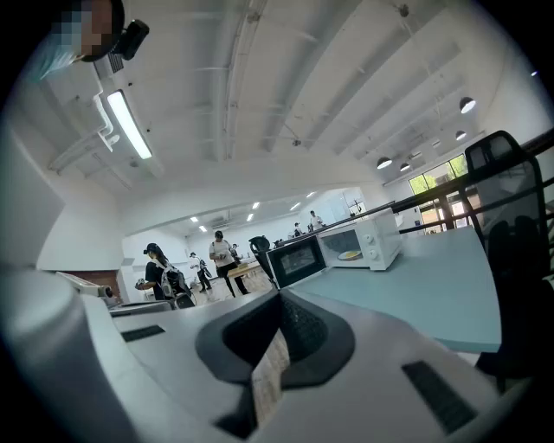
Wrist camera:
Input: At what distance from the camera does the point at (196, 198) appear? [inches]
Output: Somewhere near 111.5in.
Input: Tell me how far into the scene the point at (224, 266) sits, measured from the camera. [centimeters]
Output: Roughly 319.5cm from the viewpoint.
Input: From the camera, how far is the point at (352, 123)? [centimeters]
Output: Estimated at 301.4cm.
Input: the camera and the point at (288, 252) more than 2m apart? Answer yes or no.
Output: No.
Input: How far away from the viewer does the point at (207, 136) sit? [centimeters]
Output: It's about 236.8cm away.
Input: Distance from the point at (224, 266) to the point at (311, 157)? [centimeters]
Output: Approximately 427.5cm.
